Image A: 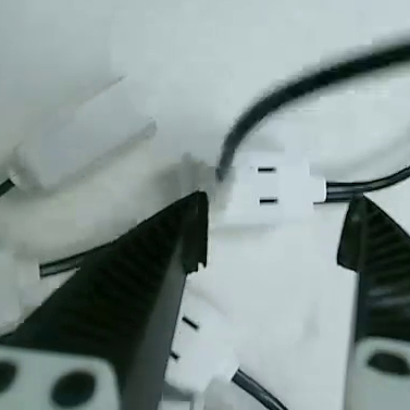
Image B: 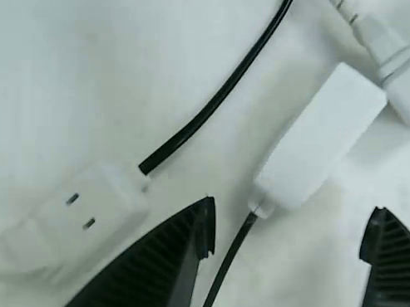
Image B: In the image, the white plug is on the right.
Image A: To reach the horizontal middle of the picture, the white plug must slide right.
